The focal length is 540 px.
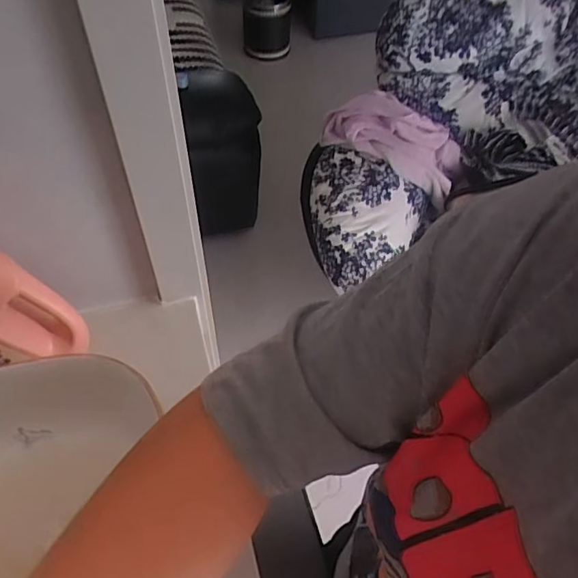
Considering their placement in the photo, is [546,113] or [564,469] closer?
[564,469]

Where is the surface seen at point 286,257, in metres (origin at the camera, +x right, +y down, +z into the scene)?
(-0.008, -0.102, 1.730)

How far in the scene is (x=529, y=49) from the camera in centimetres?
140.0

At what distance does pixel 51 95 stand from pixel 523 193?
1.112ft

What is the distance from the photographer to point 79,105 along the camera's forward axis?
415 mm

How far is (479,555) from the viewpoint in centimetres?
25.5

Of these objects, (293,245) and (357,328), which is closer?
(357,328)

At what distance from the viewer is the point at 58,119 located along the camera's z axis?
0.43 meters

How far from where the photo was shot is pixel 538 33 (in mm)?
1374

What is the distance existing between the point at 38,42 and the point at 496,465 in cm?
37.9

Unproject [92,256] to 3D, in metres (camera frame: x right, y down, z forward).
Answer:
(-0.208, -0.034, 0.572)

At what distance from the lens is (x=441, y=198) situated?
1.36m

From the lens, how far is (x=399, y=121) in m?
1.33

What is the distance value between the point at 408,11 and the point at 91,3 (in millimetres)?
1278

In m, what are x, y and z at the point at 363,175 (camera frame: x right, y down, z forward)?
(0.178, -0.274, 1.301)

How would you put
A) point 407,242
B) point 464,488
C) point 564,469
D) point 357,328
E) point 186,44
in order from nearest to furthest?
point 564,469
point 464,488
point 357,328
point 407,242
point 186,44

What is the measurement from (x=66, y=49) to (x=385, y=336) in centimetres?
28.9

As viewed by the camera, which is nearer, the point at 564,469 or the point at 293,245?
the point at 564,469

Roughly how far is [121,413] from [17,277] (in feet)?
0.47

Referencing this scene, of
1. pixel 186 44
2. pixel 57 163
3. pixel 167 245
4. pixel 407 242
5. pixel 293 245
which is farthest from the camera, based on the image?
pixel 186 44

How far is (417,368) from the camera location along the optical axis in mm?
267

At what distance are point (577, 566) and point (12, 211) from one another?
0.51 m

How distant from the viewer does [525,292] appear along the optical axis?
0.775ft
